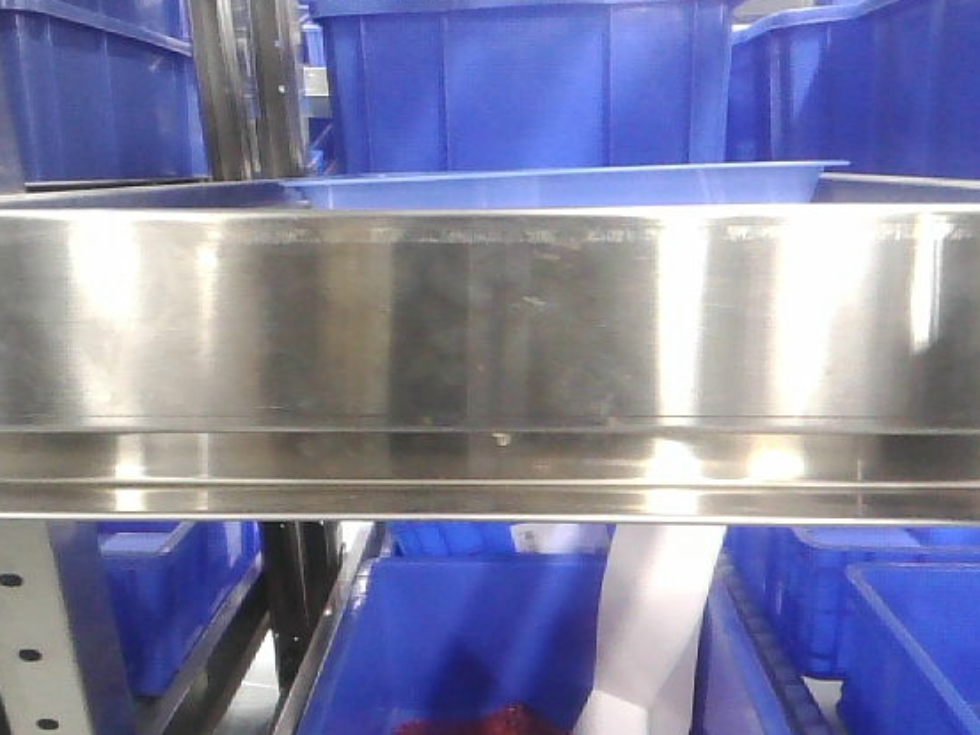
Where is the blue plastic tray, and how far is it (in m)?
(769, 181), 0.495 m
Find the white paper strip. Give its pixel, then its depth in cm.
(659, 579), 84.2 cm
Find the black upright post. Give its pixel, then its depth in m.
(245, 41), 0.983 m
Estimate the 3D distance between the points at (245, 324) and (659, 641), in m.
0.68
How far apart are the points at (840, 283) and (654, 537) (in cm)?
61.7
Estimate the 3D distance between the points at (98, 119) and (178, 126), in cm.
20.6
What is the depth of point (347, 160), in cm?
76.0
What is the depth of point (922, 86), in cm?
68.7
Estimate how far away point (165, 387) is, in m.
0.27
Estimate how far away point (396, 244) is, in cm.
26.1
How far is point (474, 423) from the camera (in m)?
0.28
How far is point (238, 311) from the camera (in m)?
0.27
